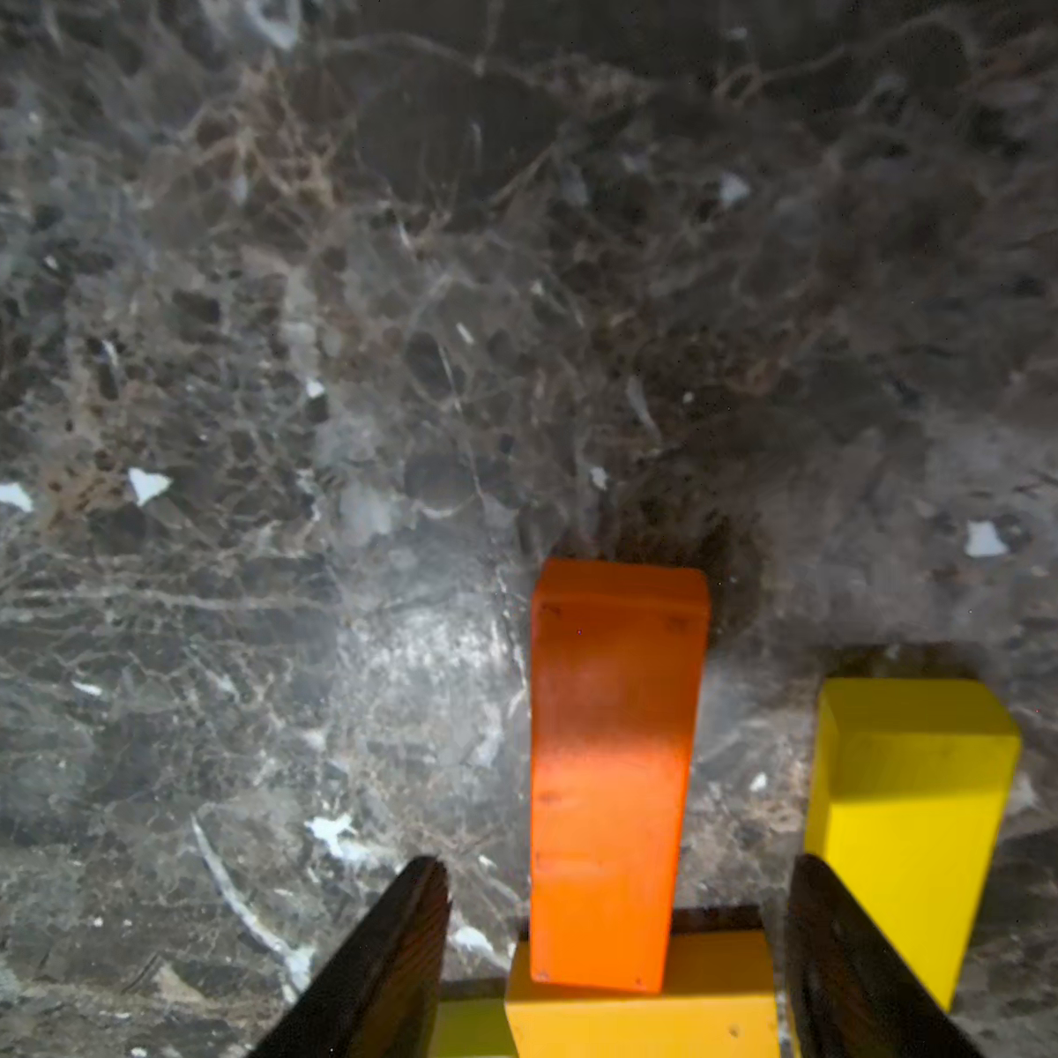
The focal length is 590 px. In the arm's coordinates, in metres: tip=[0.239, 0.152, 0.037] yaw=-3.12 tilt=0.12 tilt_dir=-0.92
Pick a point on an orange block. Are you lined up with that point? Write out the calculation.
Orange block: pixel (610, 771)
Spot straight below the gripper: (619, 802)
Error right in the picture ≈ -0.002 m
Error up in the picture ≈ 0.007 m
Picture right, in the arm's axes = (cos(yaw), sin(yaw)) = (cos(-3.12), sin(-3.12)) = (-1.000, -0.022)
Picture up, in the arm's axes = (-sin(yaw), cos(yaw)) = (0.022, -1.000)
Move = error right × picture right + error up × picture up = -0.002 × (-1.000, -0.022) + 0.007 × (0.022, -1.000) = (0.002, -0.007) m
New position = tip + move = (0.239, 0.152) + (0.002, -0.007) = (0.241, 0.145) m
Distance to move = √(0.002² + (-0.007)²) = 0.007 m
Lined up (within 0.02 m)? 0.007 < 0.02, so yes
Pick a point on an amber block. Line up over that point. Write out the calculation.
Amber block: pixel (642, 1017)
Spot straight below the gripper: (619, 802)
Error right in the picture ≈ 0.005 m
Error up in the picture ≈ -0.057 m
Picture right, in the arm's axes = (cos(yaw), sin(yaw)) = (cos(-3.12), sin(-3.12)) = (-1.000, -0.022)
Picture up, in the arm's axes = (-sin(yaw), cos(yaw)) = (0.022, -1.000)
Move = error right × picture right + error up × picture up = 0.005 × (-1.000, -0.022) + (-0.057) × (0.022, -1.000) = (-0.006, 0.057) m
New position = tip + move = (0.239, 0.152) + (-0.006, 0.057) = (0.233, 0.209) m
Distance to move = √((-0.006)² + 0.057²) = 0.057 m
Lined up before the move (within 0.02 m)? 0.057 ≥ 0.02, so no
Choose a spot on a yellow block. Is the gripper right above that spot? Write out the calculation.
Yellow block: pixel (908, 808)
Spot straight below the gripper: (619, 802)
Error right in the picture ≈ 0.051 m
Error up in the picture ≈ 0.003 m
Picture right, in the arm's axes = (cos(yaw), sin(yaw)) = (cos(-3.12), sin(-3.12)) = (-1.000, -0.022)
Picture up, in the arm's axes = (-sin(yaw), cos(yaw)) = (0.022, -1.000)
Move = error right × picture right + error up × picture up = 0.051 × (-1.000, -0.022) + 0.003 × (0.022, -1.000) = (-0.051, -0.004) m
New position = tip + move = (0.239, 0.152) + (-0.051, -0.004) = (0.188, 0.148) m
Distance to move = √((-0.051)² + (-0.004)²) = 0.051 m
Lined up (within 0.02 m)? 0.051 ≥ 0.02, so no
